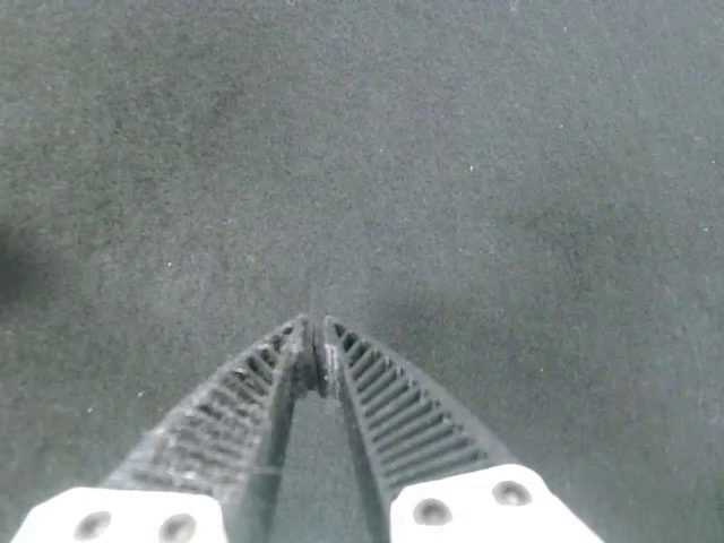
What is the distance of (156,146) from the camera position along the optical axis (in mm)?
188

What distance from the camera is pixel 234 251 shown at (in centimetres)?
18.0

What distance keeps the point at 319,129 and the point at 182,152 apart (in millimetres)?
51

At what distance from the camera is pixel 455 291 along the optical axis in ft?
0.60

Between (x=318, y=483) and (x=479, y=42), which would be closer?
(x=318, y=483)

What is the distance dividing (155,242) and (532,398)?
0.14 metres

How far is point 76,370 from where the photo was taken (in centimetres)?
16.3

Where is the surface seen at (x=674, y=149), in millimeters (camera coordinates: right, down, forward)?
(133, -47, 215)

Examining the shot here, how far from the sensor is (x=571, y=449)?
172 millimetres

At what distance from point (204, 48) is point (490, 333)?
0.507 ft

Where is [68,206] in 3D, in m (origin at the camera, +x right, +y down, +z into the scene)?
(-0.099, -0.020, 0.178)

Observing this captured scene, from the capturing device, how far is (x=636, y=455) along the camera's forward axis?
0.17 m

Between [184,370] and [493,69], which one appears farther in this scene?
[493,69]

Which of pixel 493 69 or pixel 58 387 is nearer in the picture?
pixel 58 387

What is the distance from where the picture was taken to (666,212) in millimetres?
206

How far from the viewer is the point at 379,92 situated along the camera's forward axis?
0.21 metres

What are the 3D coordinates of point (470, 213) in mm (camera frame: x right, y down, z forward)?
(44, -19, 196)

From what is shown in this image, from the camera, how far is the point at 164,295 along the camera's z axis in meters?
0.17

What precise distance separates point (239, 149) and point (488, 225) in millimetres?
98

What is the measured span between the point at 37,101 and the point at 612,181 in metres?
0.22

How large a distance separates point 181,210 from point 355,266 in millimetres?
65
